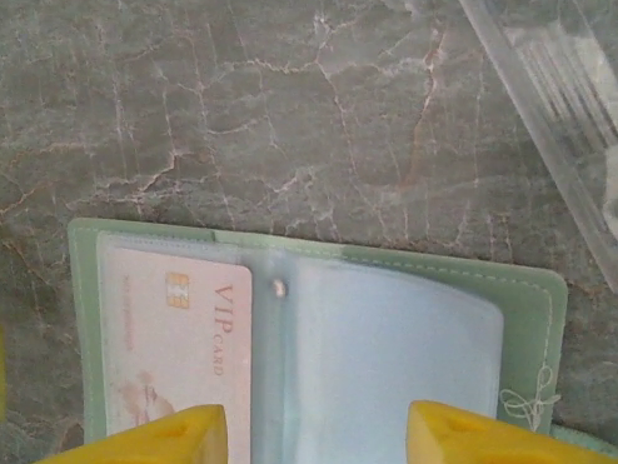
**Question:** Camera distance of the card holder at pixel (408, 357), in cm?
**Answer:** About 13.9 cm

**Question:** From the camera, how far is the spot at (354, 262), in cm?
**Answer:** About 14.2 cm

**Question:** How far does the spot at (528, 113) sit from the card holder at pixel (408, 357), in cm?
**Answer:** About 7.2 cm

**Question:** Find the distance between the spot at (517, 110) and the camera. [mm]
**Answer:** About 120 mm

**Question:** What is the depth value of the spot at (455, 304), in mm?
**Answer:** About 131 mm

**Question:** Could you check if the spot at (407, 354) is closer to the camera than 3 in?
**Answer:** No

